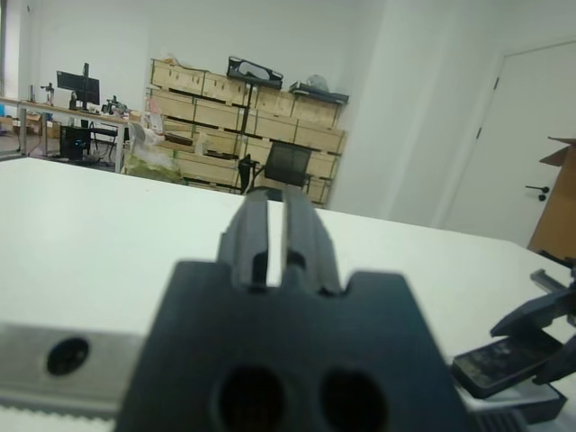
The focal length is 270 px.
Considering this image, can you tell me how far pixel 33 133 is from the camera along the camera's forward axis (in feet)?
11.129

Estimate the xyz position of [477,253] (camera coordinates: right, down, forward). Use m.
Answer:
(0.483, 0.086, 0.628)

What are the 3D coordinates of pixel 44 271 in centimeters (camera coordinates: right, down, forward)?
(-21.1, 5.0, 24.1)

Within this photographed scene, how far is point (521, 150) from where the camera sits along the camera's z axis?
214.2 cm

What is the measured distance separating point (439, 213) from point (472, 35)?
177.0cm

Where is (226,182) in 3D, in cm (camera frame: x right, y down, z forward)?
(-51.8, -37.7, 285.4)

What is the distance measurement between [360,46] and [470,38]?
103.6 centimetres

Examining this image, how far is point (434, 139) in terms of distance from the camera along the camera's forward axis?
2.726 metres

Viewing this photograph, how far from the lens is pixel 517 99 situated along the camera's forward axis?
2.235 m

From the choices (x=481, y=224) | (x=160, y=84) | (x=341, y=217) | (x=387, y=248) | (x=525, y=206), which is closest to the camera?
(x=387, y=248)

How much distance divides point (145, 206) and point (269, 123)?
2.723 m

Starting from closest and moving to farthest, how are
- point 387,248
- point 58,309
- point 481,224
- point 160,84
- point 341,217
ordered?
point 58,309
point 387,248
point 341,217
point 481,224
point 160,84

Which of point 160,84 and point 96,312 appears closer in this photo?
point 96,312

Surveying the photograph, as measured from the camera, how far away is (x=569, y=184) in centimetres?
171.2

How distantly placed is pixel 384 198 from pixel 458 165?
0.801 metres

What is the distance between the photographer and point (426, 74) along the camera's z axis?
2604 mm

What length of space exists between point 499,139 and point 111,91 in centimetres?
438.4

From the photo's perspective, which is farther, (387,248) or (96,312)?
(387,248)

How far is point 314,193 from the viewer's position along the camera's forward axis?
316.2 centimetres

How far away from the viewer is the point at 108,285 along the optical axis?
0.787ft

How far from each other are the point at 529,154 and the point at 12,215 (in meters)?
2.990

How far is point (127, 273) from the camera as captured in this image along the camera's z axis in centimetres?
26.6

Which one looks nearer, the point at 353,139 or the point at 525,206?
the point at 525,206
